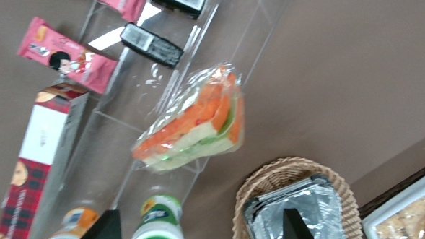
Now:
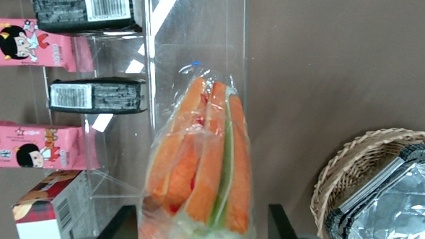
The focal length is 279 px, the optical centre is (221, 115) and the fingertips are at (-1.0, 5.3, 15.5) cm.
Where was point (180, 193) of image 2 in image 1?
[209, 114]
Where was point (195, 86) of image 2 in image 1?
[221, 68]
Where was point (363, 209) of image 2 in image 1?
[273, 202]
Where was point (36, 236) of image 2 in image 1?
[45, 120]
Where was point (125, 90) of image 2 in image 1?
[173, 50]
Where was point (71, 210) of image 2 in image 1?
[73, 115]
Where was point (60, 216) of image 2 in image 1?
[69, 114]
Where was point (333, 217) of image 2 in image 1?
[251, 202]
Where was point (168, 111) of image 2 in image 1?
[192, 80]
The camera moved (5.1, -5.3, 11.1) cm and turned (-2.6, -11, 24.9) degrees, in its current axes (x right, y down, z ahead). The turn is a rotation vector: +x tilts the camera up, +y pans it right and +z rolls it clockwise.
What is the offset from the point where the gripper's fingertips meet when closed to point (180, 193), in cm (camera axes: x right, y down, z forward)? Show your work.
Same point in image 1: (209, 114)
Lens distortion: small
Corrected for the turn = (209, 114) rotated by (2.6, 11, -24.9) degrees = (259, 95)
Shift in y = 95 - 193 = -98 px
Pixels from centre = 95 - 115 = -20 px
Depth = (focal length * move down - pixels from centre * move ahead) / shift = (279 * (-5.3) - (-20) * 11.1) / (-98) = (-1478.7 - (-222)) / (-98) = -1256.7 / (-98) = 12.8 cm
Right of the camera = (x - centre x) * depth / focal length = (180 - 221) * 12.8 / 279 = -1.9 cm
Down from the camera = (y - centre y) * depth / focal length = (193 - 115) * 12.8 / 279 = 3.6 cm
From the fingertips = (right, down, depth) - fingertips = (-1.9, 3.6, 12.8) - (-1.0, 5.3, 15.5) = (-0.9, -1.7, -2.7) cm
Would closing now pinch that exact spot? no
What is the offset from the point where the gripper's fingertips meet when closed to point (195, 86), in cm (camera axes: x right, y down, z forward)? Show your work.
Same point in image 1: (221, 68)
Lens distortion: small
Corrected for the turn = (221, 68) rotated by (2.6, 11, -24.9) degrees = (251, 47)
Shift in x = 251 - 195 = 56 px
Pixels from centre = 251 - 221 = 30 px
Depth = (focal length * move right - pixels from centre * move ahead) / shift = (279 * 5.1 - 30 * 11.1) / 56 = (1422.9 - 333) / 56 = 1089.9 / 56 = 19.5 cm
Right of the camera = (x - centre x) * depth / focal length = (195 - 221) * 19.5 / 279 = -1.8 cm
Down from the camera = (y - centre y) * depth / focal length = (86 - 115) * 19.5 / 279 = -2.0 cm
From the fingertips = (right, down, depth) - fingertips = (-1.8, -2.0, 19.5) - (-1.0, 5.3, 15.5) = (-0.8, -7.3, 4.0) cm
Would closing now pinch that exact spot? no
